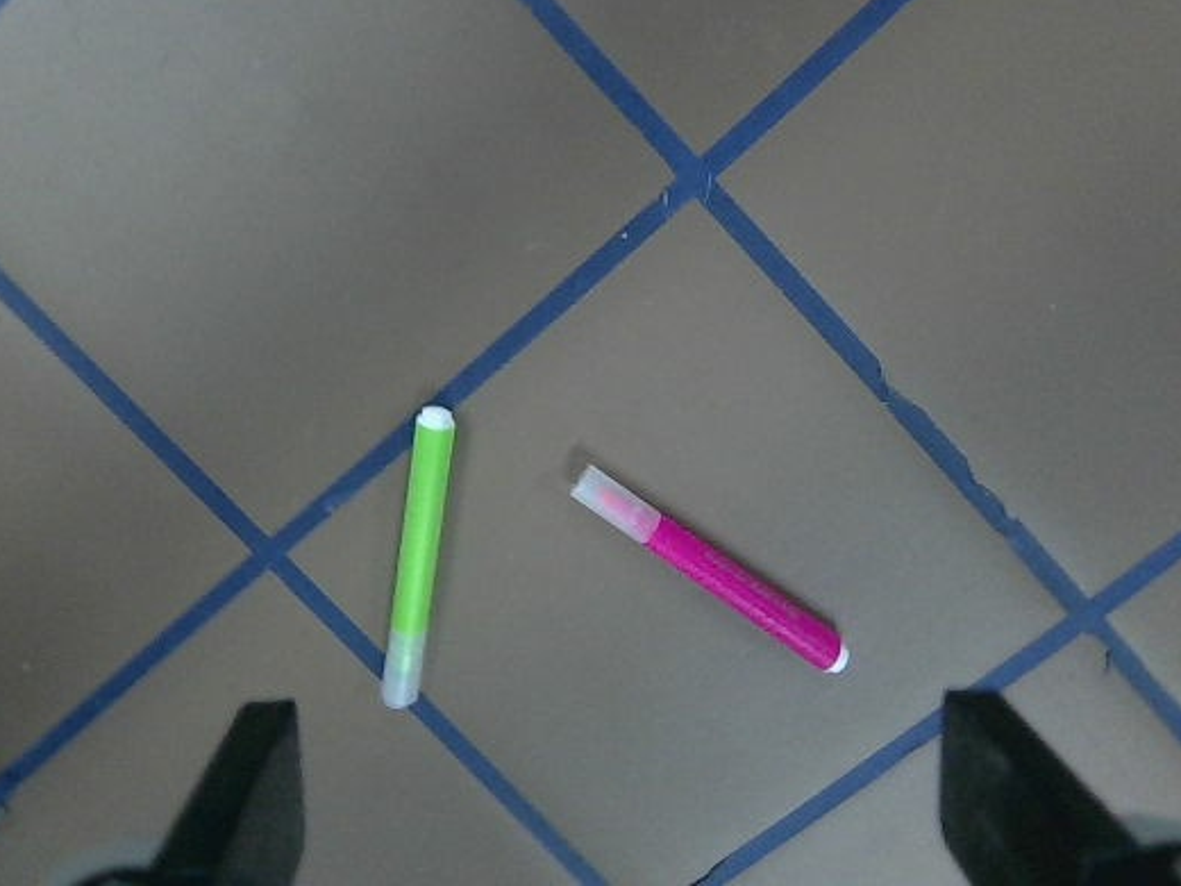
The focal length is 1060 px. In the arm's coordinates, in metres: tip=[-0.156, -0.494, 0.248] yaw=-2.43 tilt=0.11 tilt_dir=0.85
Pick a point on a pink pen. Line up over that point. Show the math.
Pink pen: at (750, 596)
Where the gripper would land: (637, 403)
Error right in the image ~ 0.044 m
Error up in the image ~ -0.078 m
Image right, in the arm's axes = (cos(yaw), sin(yaw)) = (cos(-2.43), sin(-2.43)) = (-0.757, -0.653)
Image up, in the arm's axes = (-sin(yaw), cos(yaw)) = (0.653, -0.757)
Move = error right * image right + error up * image up = 0.044 * (-0.757, -0.653) + (-0.078) * (0.653, -0.757) = (-0.084, 0.030) m
Target = tip + move = (-0.156, -0.494) + (-0.084, 0.030) = (-0.240, -0.464) m
Distance to move = sqrt((-0.084)**2 + 0.030**2) = 0.089 m
Lined up before moving (within 0.02 m)? 0.089 >= 0.02, so no
